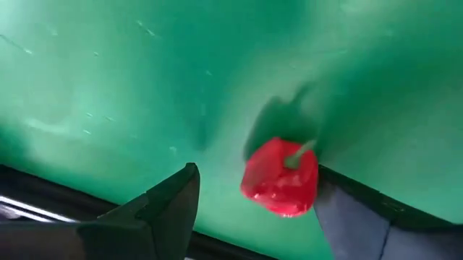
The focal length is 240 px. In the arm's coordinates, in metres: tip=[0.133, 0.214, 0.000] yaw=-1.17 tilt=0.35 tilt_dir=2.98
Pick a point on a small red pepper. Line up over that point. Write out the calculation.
Small red pepper: pixel (281, 179)
Spot straight below the gripper: (255, 172)
Error right in the image ≈ 0.011 m
Error up in the image ≈ 0.011 m, ignoring height (the point only appears below the landing spot because of the viewpoint)
Image right, in the arm's axes = (cos(yaw), sin(yaw)) = (cos(-1.17), sin(-1.17)) = (0.390, -0.921)
Image up, in the arm's axes = (-sin(yaw), cos(yaw)) = (0.921, 0.390)
Move = error right × image right + error up × image up = 0.011 × (0.390, -0.921) + 0.011 × (0.921, 0.390) = (0.014, -0.006) m
Goal = tip + move = (0.133, 0.214) + (0.014, -0.006) = (0.147, 0.208) m
Distance to move = √(0.014² + (-0.006)²) = 0.015 m
Lined up before the move (within 0.02 m)? 0.015 < 0.02, so yes
